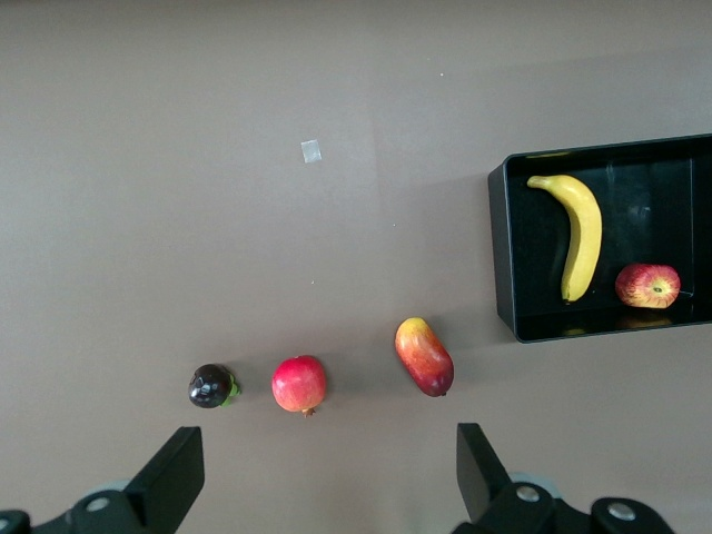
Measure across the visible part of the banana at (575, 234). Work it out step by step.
Physical span ~ 16.0 cm
Opposite edges: (557, 175), (590, 283)
Span in pixels = sqrt((590 - 557)**2 + (283 - 175)**2) = 113 px
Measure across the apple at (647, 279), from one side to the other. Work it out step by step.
Physical span ~ 6.2 cm
Opposite edges: (645, 308), (649, 264)
Span in pixels = sqrt((649 - 645)**2 + (308 - 264)**2) = 44 px
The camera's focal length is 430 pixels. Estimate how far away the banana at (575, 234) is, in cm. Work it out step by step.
Depth = focal length * physical span / span in pixels = 430 * 16.0 / 113 = 60.9 cm
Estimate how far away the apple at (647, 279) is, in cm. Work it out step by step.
Depth = focal length * physical span / span in pixels = 430 * 6.2 / 44 = 60.6 cm
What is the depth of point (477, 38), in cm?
60.8
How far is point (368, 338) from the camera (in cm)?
65.6
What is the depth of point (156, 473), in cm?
11.8
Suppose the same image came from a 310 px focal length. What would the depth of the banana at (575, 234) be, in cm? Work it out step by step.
Depth = focal length * physical span / span in pixels = 310 * 16.0 / 113 = 43.9 cm
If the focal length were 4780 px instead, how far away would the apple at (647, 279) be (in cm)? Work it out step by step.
Depth = focal length * physical span / span in pixels = 4780 * 6.2 / 44 = 673.5 cm
